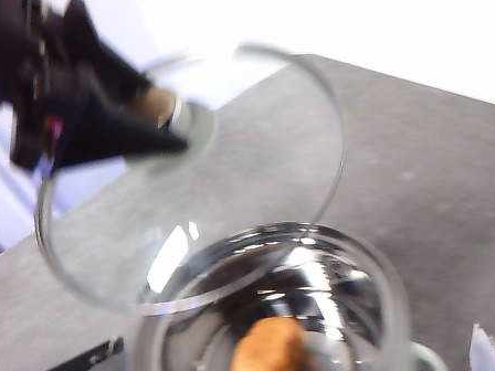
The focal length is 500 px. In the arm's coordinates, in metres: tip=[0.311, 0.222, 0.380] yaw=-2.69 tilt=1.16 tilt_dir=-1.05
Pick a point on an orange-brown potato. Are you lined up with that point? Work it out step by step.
Orange-brown potato: pixel (269, 356)
Where the gripper would land if lowered straight down: below the image
Offset right in the image ≈ -0.068 m
Offset up in the image ≈ 0.169 m
Image right, in the arm's axes = (cos(yaw), sin(yaw)) = (cos(-2.69), sin(-2.69)) = (-0.900, -0.436)
Image up, in the arm's axes = (-sin(yaw), cos(yaw)) = (0.436, -0.900)
Move = offset right · image right + offset up · image up = -0.068 · (-0.900, -0.436) + 0.169 · (0.436, -0.900) = (0.135, -0.122) m
Target = tip + move = (0.311, 0.222) + (0.135, -0.122) = (0.446, 0.100) m
Distance to move = √(0.135² + (-0.122)²) = 0.182 m
Lined up (within 0.02 m)? 0.182 ≥ 0.02, so no
